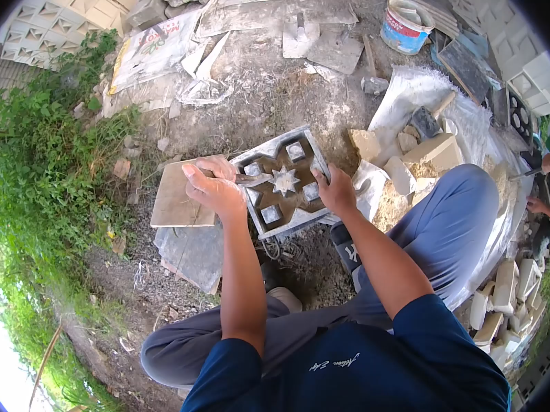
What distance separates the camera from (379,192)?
0.58 metres

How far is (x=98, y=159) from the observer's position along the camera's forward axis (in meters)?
0.70

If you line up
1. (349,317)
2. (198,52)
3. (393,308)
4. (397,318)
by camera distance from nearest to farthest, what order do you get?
(397,318) → (393,308) → (349,317) → (198,52)

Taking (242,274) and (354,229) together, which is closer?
(242,274)

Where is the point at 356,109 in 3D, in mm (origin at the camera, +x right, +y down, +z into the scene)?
(271, -320, 610)

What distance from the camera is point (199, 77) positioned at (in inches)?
26.82

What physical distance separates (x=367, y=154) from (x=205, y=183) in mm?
514

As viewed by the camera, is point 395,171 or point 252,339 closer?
point 252,339

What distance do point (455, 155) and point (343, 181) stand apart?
42.8cm

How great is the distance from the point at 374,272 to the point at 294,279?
1.234 ft

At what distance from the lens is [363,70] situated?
23.40 inches

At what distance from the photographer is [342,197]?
471 mm

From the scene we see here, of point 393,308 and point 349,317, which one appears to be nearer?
point 393,308

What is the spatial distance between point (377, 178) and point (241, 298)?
0.48 m

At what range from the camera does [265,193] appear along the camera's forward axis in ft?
1.94

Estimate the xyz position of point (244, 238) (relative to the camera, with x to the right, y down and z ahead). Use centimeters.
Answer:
(-5.0, 5.3, 34.1)

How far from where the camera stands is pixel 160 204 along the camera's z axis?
63.6 centimetres

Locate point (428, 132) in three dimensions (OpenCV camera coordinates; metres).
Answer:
(0.506, -0.246, 0.530)

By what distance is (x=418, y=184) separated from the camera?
0.56 meters

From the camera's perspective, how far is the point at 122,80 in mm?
771

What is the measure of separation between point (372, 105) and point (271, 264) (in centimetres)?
63.2

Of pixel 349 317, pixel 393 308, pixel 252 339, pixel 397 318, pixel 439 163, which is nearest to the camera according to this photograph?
pixel 397 318

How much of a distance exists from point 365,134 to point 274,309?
584 mm
